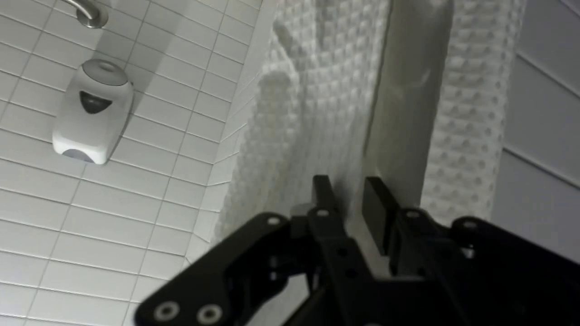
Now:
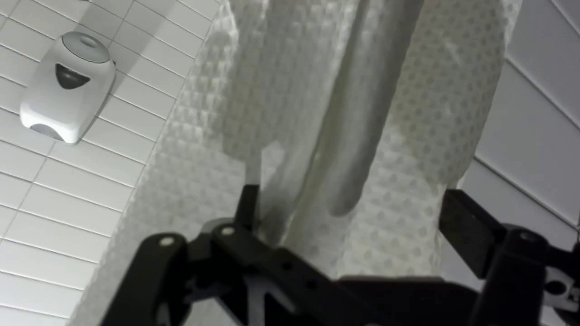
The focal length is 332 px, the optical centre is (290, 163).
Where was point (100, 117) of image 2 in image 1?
[124, 136]
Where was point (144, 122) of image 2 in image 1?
[165, 136]
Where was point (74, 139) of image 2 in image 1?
[103, 159]
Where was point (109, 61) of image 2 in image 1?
[128, 83]
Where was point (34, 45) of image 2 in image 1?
[58, 76]
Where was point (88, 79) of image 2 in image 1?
[110, 101]
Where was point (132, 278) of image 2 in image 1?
on the gripper
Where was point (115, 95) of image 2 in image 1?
[135, 114]
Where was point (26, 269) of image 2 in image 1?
[74, 285]
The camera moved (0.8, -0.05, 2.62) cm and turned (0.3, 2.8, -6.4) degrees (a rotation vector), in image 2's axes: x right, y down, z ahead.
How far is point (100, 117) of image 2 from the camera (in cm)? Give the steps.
Same point in image 1: (124, 136)
Lens distortion: small
With the camera's turn undone = (124, 136) rotated by (-0.3, -2.8, 6.4) degrees = (107, 117)
Disparity in x = 107 - 100 = 7 px, too small to triangulate
Estimated depth ≈ 96.2 cm
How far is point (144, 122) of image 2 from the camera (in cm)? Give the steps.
Same point in image 1: (165, 136)
Lens distortion: small
With the camera's turn undone = (165, 136) rotated by (-0.3, -2.8, 6.4) degrees = (150, 122)
Disparity in x = 150 - 144 = 6 px, too small to triangulate
Estimated depth ≈ 101.4 cm
